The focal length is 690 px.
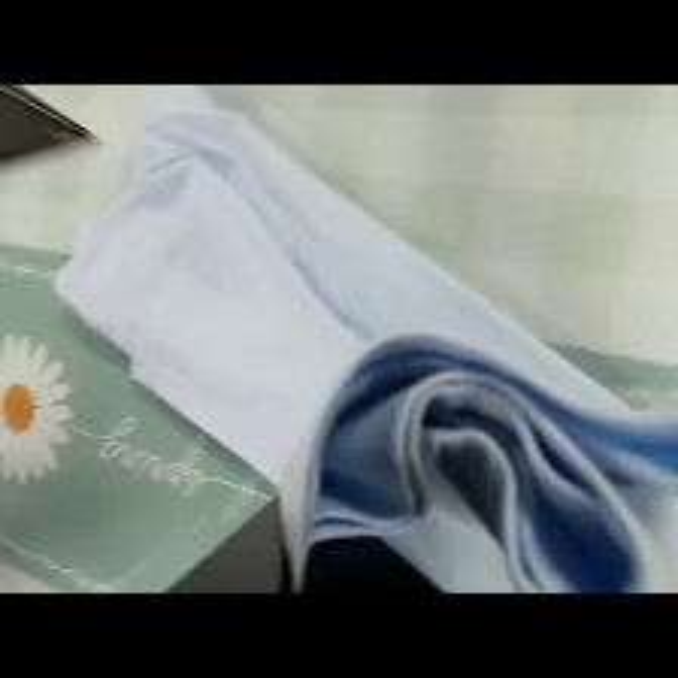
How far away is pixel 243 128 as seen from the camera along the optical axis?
1.511 ft

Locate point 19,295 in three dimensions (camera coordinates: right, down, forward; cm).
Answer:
(-22.2, -6.6, 56.2)

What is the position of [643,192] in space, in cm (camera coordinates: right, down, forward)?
(17.9, -9.5, 35.7)

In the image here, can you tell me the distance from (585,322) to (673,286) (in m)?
0.044

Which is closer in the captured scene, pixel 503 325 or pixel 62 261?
pixel 503 325

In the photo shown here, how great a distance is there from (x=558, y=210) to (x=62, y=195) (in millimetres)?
377

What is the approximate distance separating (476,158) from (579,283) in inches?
3.63

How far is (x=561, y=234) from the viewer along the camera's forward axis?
0.375 meters

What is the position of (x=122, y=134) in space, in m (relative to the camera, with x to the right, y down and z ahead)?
(-0.129, -0.182, 0.521)

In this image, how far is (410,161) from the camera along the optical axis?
16.37 inches

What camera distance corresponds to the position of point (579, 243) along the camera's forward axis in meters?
0.371

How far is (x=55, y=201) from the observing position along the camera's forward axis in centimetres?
55.8

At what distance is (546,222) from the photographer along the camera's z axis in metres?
0.379

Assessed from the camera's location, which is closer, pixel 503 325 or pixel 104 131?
pixel 503 325

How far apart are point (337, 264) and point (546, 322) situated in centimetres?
12.5

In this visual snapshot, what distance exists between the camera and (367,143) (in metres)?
0.429

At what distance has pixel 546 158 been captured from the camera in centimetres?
37.9

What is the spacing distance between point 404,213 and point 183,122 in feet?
0.577

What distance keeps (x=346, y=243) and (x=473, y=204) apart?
77 millimetres

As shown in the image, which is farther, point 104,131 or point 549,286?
point 104,131

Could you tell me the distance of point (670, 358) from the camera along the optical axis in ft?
1.150
